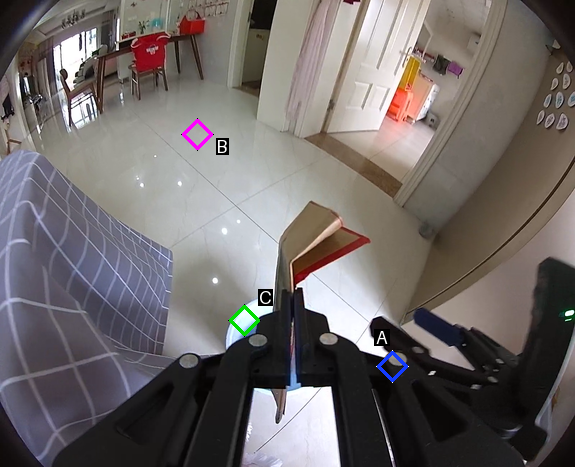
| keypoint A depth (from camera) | 61 millimetres |
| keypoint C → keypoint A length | 511 millimetres |
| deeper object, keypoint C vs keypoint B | keypoint B |
